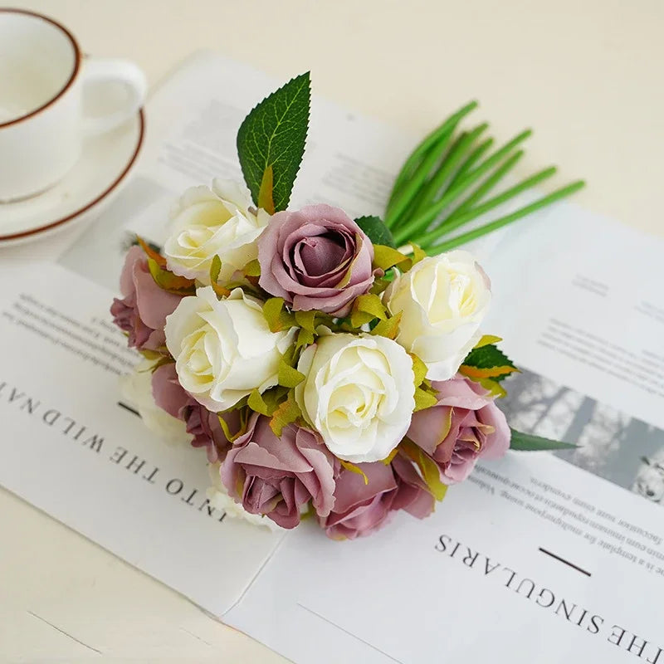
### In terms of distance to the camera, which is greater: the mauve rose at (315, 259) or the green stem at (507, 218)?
The green stem

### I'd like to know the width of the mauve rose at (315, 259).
46 mm

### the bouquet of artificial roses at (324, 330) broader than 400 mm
No

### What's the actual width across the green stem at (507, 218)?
5 mm

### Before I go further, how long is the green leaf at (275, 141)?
53 mm

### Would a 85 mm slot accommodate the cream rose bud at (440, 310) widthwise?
Yes

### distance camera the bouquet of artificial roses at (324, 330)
459 mm

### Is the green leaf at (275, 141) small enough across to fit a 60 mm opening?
Yes

